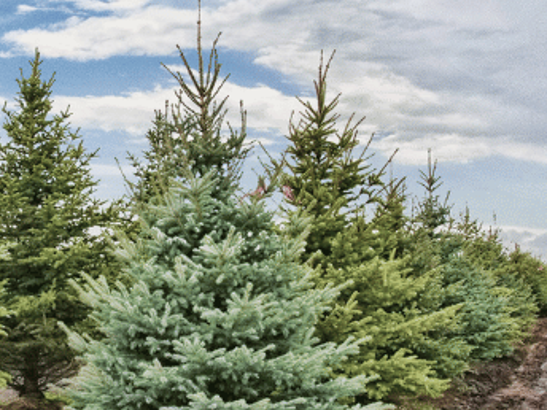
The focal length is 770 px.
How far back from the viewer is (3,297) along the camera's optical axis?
13215 millimetres

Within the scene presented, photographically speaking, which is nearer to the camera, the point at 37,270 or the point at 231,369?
the point at 231,369

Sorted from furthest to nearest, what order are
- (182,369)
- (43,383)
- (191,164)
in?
(43,383) > (191,164) > (182,369)

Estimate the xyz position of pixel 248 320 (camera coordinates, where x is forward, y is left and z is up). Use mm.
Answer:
(8789, 302, -1266)

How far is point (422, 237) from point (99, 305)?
32.7 ft

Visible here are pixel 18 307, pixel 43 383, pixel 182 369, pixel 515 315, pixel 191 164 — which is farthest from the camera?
pixel 515 315

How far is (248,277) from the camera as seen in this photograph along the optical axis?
9.06m

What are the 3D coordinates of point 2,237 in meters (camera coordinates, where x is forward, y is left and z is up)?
(13.50, 4.88, -0.61)

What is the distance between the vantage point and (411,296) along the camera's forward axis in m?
14.1

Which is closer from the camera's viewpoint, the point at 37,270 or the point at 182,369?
the point at 182,369

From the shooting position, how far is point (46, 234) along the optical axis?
13329mm

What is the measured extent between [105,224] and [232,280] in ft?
19.0

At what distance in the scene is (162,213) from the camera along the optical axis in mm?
9381

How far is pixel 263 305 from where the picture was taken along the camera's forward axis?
880cm

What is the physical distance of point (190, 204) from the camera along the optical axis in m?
9.33

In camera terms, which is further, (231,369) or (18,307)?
(18,307)

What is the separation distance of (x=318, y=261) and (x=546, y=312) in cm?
4430

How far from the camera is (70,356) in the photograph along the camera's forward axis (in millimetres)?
13483

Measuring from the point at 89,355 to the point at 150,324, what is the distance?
2.88 feet

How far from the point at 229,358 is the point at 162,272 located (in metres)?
1.24

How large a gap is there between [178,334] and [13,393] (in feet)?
34.3

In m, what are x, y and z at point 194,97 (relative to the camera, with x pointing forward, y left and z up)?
(10.09, 1.05, 1.42)

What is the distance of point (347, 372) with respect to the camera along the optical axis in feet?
41.8
